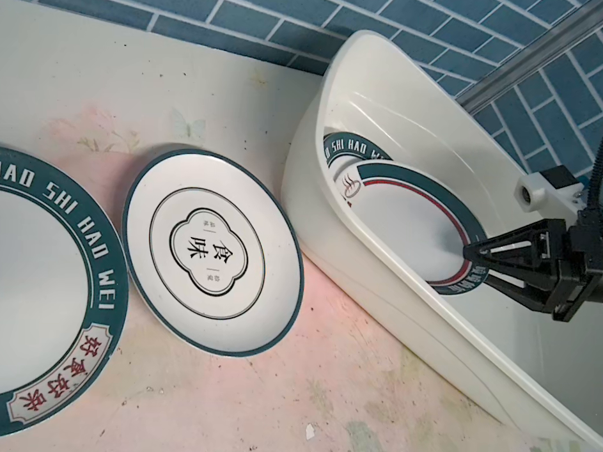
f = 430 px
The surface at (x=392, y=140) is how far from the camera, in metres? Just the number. 0.625
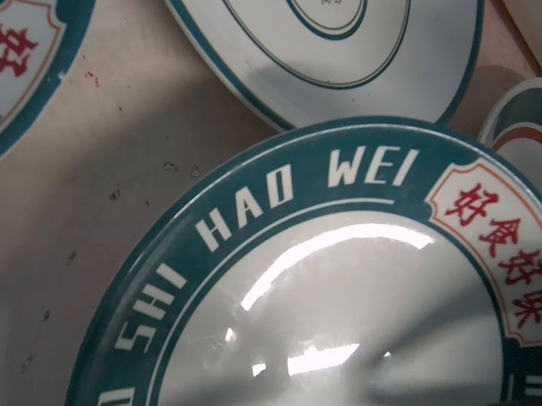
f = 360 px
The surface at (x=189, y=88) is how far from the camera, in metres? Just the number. 0.128
